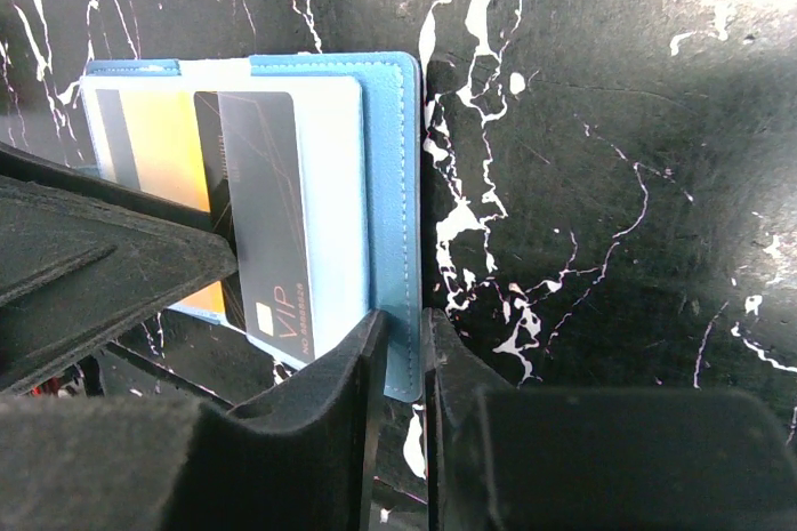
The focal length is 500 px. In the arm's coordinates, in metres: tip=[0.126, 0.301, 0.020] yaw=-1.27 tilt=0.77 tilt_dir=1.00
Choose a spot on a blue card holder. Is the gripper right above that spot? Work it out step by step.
Blue card holder: at (385, 71)
Going straight down, the gripper lands at: (402, 320)
Offset right in the picture ≈ -0.001 m
Offset up in the picture ≈ 0.070 m
Picture right, in the arm's axes = (cos(yaw), sin(yaw)) = (cos(-1.27), sin(-1.27)) = (0.296, -0.955)
Picture up, in the arm's axes = (-sin(yaw), cos(yaw)) = (0.955, 0.296)
Move = offset right × picture right + offset up × picture up = -0.001 × (0.296, -0.955) + 0.070 × (0.955, 0.296) = (0.067, 0.022) m
New position = tip + move = (0.126, 0.301) + (0.067, 0.022) = (0.193, 0.323) m
Length of the move = √(0.067² + 0.022²) = 0.071 m
Lined up (within 0.02 m)? 0.071 ≥ 0.02, so no
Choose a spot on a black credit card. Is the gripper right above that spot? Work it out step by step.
Black credit card: at (257, 113)
Going straight down, the gripper lands at: (402, 320)
Offset right in the picture ≈ -0.046 m
Offset up in the picture ≈ 0.059 m
Picture right, in the arm's axes = (cos(yaw), sin(yaw)) = (cos(-1.27), sin(-1.27)) = (0.296, -0.955)
Picture up, in the arm's axes = (-sin(yaw), cos(yaw)) = (0.955, 0.296)
Move = offset right × picture right + offset up × picture up = -0.046 × (0.296, -0.955) + 0.059 × (0.955, 0.296) = (0.043, 0.061) m
New position = tip + move = (0.126, 0.301) + (0.043, 0.061) = (0.169, 0.362) m
Length of the move = √(0.043² + 0.061²) = 0.075 m
Lined up (within 0.02 m)? 0.075 ≥ 0.02, so no
